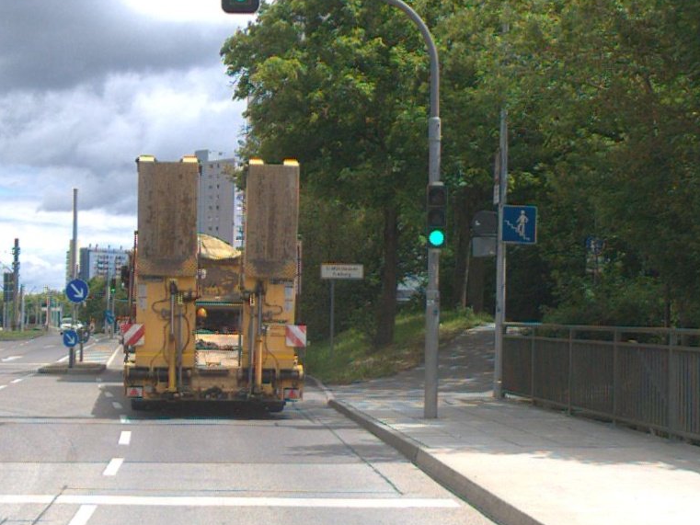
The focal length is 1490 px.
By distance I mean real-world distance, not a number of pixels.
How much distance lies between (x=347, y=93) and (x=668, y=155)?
524 inches

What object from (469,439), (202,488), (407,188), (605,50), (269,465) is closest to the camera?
(202,488)

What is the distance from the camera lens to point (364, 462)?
15.4 meters

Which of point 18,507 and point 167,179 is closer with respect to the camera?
point 18,507

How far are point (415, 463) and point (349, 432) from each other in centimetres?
376

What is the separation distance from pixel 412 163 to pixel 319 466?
1957 cm

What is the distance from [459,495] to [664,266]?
853cm

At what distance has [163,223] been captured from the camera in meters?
20.1

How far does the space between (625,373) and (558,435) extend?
151 centimetres

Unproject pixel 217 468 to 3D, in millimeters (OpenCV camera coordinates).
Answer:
(-1321, 1952, 14671)

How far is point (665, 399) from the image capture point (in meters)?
16.8

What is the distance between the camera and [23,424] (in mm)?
19264

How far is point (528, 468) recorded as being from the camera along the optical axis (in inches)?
529

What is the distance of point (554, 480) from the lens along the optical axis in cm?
1262

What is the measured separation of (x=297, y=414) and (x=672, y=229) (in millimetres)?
6050

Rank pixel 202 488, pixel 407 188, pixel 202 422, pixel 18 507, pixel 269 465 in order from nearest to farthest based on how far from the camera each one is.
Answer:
pixel 18 507, pixel 202 488, pixel 269 465, pixel 202 422, pixel 407 188

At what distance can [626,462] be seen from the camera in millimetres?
14191

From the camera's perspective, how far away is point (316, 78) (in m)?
33.7

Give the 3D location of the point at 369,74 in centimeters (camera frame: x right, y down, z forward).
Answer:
(42, -408, 3397)

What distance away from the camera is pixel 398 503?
12205mm

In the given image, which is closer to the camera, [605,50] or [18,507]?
[18,507]

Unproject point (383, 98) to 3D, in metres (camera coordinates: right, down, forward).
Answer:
(0.74, -3.55, 34.05)

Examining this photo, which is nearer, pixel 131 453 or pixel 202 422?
pixel 131 453
